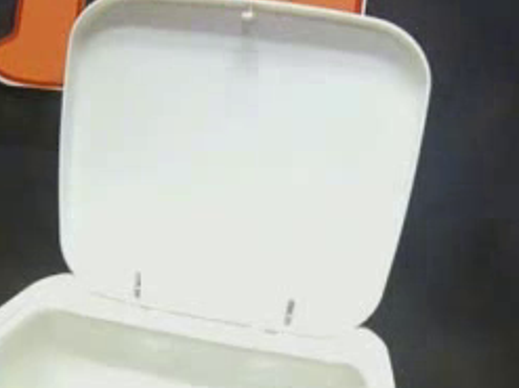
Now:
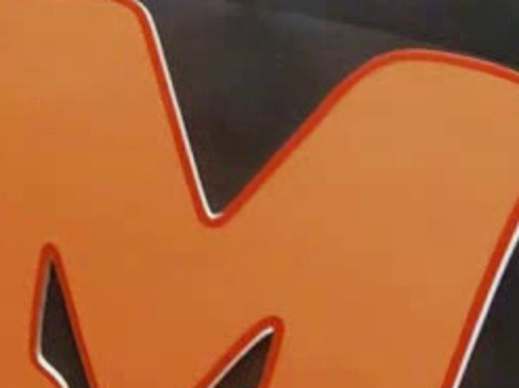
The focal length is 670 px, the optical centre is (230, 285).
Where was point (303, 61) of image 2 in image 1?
out of view
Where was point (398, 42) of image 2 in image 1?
out of view
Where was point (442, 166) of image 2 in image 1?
out of view
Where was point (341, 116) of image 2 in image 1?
out of view
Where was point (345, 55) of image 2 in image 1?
out of view
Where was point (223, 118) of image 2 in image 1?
out of view
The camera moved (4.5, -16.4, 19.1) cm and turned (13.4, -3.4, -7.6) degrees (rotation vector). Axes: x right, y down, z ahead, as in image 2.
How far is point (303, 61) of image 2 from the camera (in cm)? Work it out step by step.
Match in image 1: out of view, so can't triangulate
Depth by eye ≈ 29.8 cm
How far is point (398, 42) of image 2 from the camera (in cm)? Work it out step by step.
Match in image 1: out of view, so can't triangulate
Depth by eye ≈ 28.5 cm
